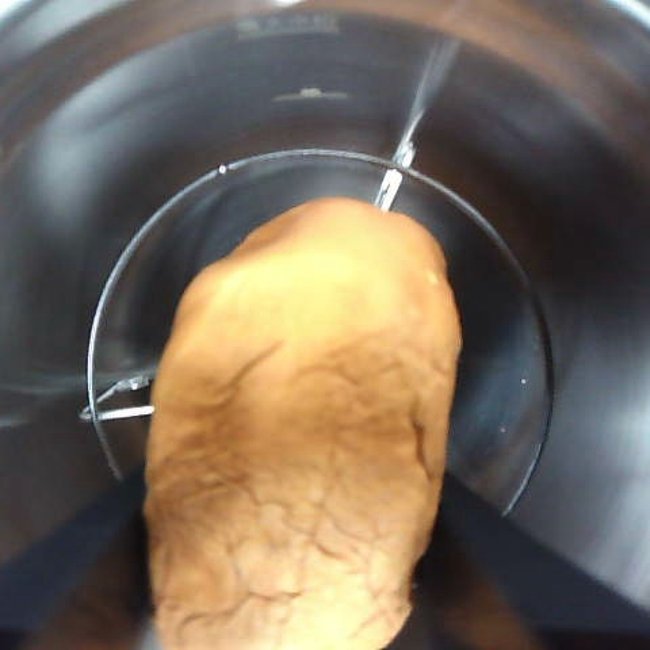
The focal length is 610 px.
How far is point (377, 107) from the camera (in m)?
0.133
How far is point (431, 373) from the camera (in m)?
0.092
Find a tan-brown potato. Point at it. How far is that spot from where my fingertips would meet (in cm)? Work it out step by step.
Where the fingertips would meet: at (286, 469), depth ≈ 12.3 cm
Tan-brown potato: at (305, 432), depth ≈ 8.9 cm
Ahead = object depth - fingertip depth = 8.9 - 12.3 = -3.4 cm
Right of the fingertips ≈ 0.2 cm
Down from the fingertips ≈ -1.4 cm
Straight-line distance = √(ahead² + right² + down²) = √((-3.4)² + 0.2² + (-1.4)²) = 3.7 cm
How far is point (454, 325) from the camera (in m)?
0.098
